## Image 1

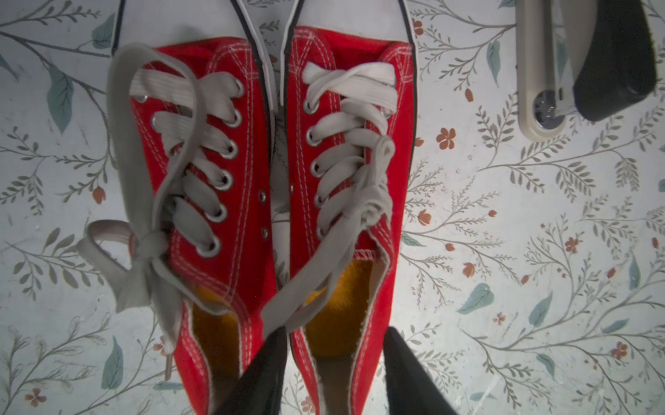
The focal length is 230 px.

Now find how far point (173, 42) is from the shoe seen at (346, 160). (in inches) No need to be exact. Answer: About 4 in.
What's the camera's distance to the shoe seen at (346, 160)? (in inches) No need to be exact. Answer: About 4 in.
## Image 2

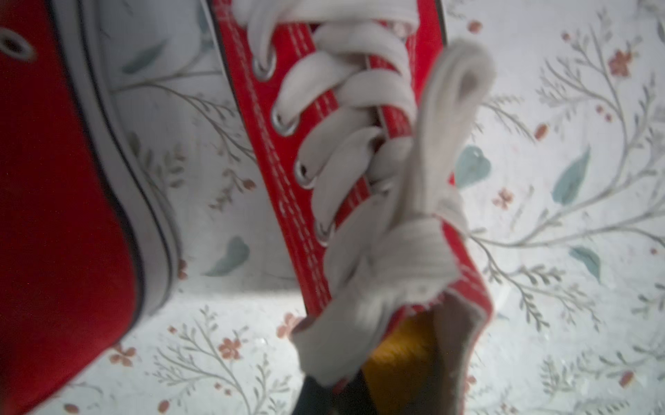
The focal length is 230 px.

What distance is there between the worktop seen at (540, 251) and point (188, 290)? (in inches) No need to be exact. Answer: About 8 in.
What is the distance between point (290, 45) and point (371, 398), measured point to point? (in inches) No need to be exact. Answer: About 4 in.
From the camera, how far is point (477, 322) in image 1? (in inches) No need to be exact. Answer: About 8 in.
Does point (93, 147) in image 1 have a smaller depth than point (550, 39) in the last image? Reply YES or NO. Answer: NO.
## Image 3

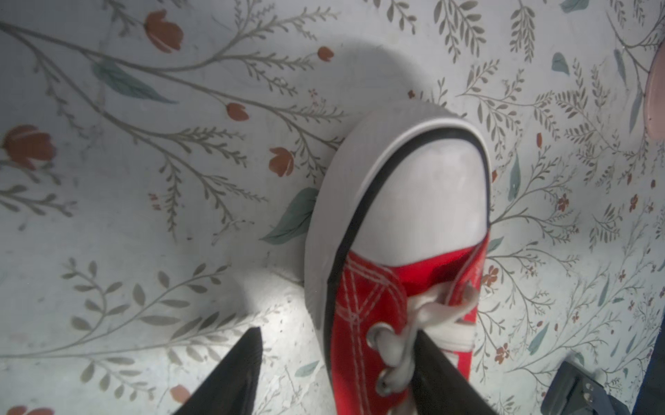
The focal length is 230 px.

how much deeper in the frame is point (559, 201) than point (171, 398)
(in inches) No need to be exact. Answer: About 3 in.
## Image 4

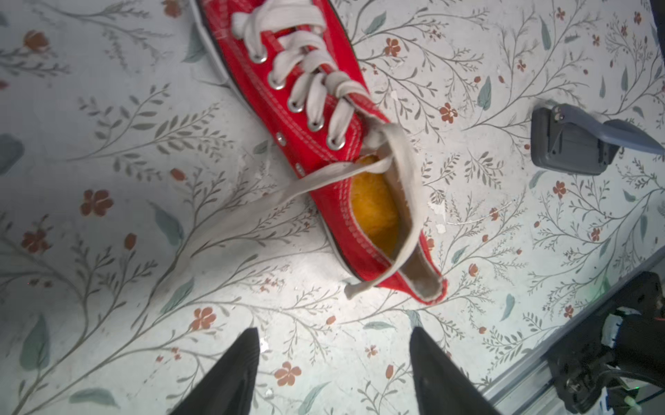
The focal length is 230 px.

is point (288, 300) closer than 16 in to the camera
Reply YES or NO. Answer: YES.
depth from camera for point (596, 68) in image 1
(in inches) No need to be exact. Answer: About 6 in.
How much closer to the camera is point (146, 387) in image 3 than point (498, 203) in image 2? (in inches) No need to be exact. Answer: 1 in.
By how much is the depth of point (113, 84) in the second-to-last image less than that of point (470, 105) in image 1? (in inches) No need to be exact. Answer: 4 in.
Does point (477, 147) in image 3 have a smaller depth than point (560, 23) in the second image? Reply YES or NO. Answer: YES.
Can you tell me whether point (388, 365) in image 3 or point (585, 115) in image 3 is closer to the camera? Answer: Point (388, 365) in image 3.
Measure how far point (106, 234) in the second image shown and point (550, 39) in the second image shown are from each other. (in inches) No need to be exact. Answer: About 8 in.
